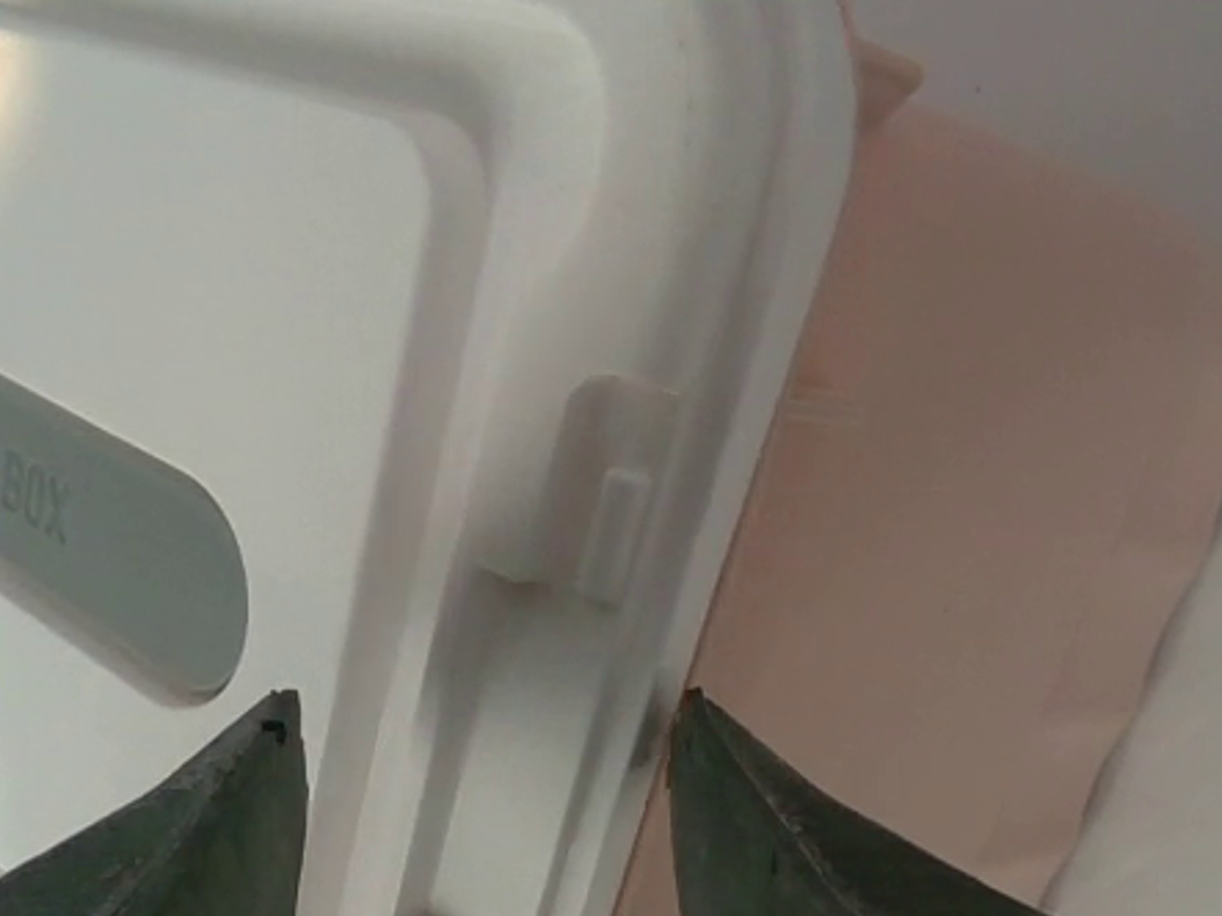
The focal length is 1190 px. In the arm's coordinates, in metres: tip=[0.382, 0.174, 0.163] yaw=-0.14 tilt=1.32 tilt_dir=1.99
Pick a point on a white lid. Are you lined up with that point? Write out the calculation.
White lid: pixel (307, 219)
Spot straight below the gripper: (488, 714)
Offset right in the picture ≈ 0.000 m
Offset up in the picture ≈ 0.060 m
Picture right, in the arm's axes = (cos(yaw), sin(yaw)) = (cos(-0.14), sin(-0.14)) = (0.990, -0.140)
Picture up, in the arm's axes = (-sin(yaw), cos(yaw)) = (0.140, 0.990)
Move = offset right × picture right + offset up × picture up = 0.000 × (0.990, -0.140) + 0.060 × (0.140, 0.990) = (0.008, 0.059) m
New position = tip + move = (0.382, 0.174) + (0.008, 0.059) = (0.390, 0.233) m
Length of the move = √(0.008² + 0.059²) = 0.060 m
Lined up (within 0.02 m)? 0.060 ≥ 0.02, so no
